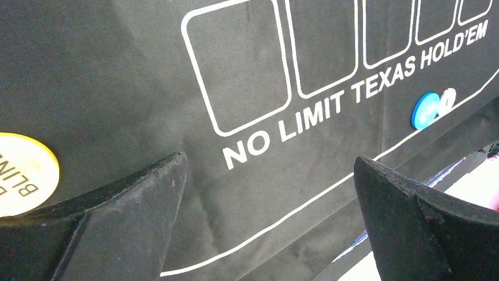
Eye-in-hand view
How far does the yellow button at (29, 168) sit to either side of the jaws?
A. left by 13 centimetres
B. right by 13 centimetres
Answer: A
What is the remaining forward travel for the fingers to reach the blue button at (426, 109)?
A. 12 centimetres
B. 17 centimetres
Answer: B
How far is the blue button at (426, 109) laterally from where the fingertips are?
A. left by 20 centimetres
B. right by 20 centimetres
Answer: B
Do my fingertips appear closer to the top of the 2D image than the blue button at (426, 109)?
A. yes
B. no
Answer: B
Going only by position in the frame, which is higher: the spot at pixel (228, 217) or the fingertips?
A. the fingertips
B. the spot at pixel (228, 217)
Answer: A
